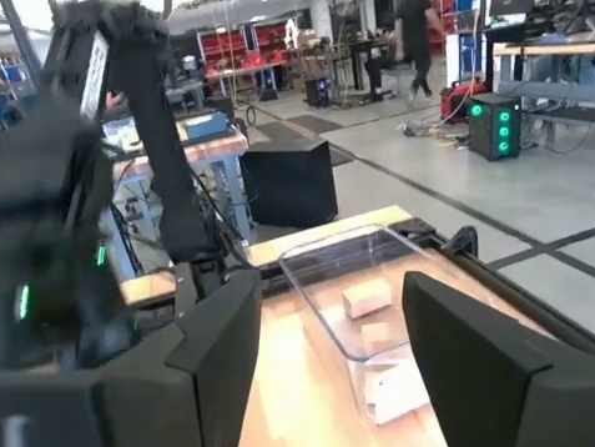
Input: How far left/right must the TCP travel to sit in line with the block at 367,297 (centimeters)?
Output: right: 8.1 cm
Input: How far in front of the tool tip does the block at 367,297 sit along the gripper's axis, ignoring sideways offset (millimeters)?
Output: about 369 mm
